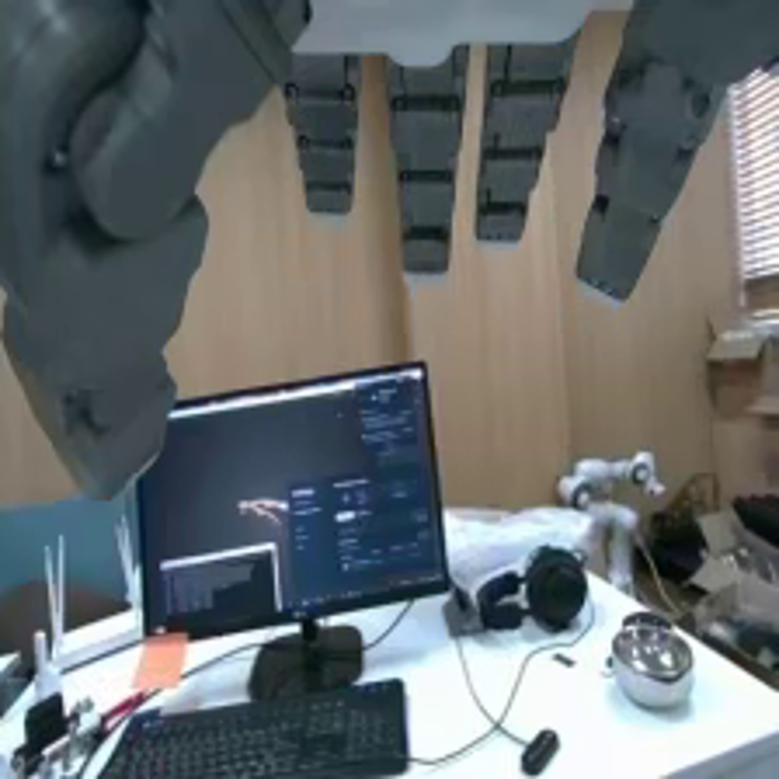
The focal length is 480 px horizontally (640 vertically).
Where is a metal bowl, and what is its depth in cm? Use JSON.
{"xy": [652, 659], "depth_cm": 69.7}
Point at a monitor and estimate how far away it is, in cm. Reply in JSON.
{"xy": [297, 506], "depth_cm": 87.2}
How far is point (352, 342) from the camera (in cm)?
271.9
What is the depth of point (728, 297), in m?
3.227
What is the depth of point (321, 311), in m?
2.675
